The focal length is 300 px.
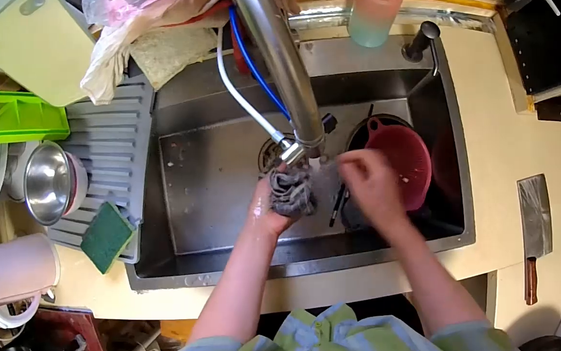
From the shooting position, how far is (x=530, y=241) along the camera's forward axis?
1.585 feet

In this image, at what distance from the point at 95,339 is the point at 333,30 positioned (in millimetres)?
881

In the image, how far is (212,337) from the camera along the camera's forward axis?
1.145 feet

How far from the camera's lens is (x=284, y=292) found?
547 millimetres

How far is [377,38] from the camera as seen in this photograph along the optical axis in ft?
1.69

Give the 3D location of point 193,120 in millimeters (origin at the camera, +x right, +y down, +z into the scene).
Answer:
(-241, -154, 794)

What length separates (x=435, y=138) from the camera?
2.088 feet

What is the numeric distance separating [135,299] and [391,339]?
1.767 ft

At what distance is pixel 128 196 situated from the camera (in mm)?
552

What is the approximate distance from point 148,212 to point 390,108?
67.1cm

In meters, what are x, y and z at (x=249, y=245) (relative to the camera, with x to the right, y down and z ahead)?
(-0.048, 0.106, 0.444)

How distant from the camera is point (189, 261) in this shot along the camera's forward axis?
74.9 cm

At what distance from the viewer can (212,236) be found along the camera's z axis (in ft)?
2.46

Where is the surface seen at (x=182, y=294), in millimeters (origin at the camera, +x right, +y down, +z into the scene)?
(-205, 238, 550)

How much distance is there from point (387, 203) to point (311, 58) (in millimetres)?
334

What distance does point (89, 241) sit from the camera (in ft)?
1.73
